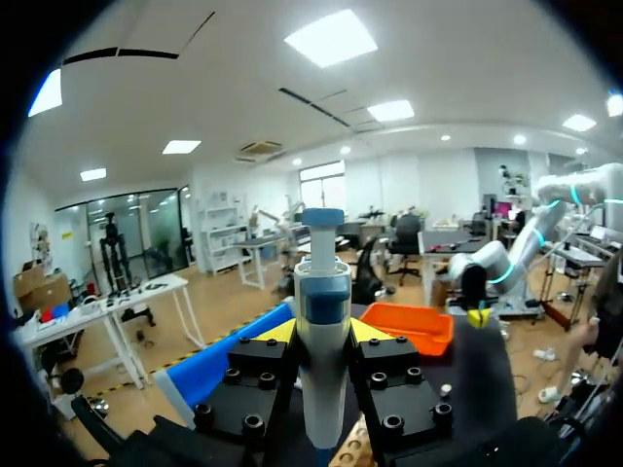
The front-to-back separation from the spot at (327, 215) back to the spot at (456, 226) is 9.9 ft.
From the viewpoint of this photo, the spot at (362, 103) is 7.8 ft away.
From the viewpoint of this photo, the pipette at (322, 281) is 0.3 ft away.
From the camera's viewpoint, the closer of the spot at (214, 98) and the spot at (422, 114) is the spot at (214, 98).
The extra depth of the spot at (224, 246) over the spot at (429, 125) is 5.0 ft.
